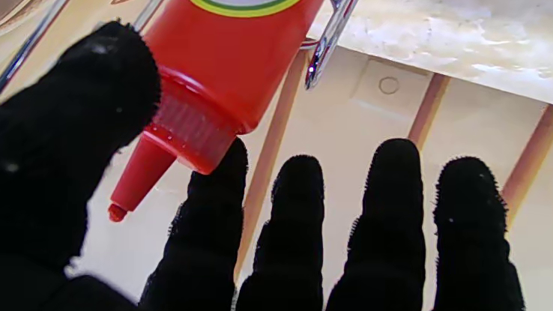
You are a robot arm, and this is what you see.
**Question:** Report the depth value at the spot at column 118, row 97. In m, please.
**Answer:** It's 0.067 m away.

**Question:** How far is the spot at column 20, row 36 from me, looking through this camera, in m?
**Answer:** The depth is 0.332 m.

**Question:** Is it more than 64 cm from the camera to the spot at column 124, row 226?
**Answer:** No

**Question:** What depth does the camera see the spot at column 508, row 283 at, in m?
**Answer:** The spot at column 508, row 283 sits about 0.108 m away.

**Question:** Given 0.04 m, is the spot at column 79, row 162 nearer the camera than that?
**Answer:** No

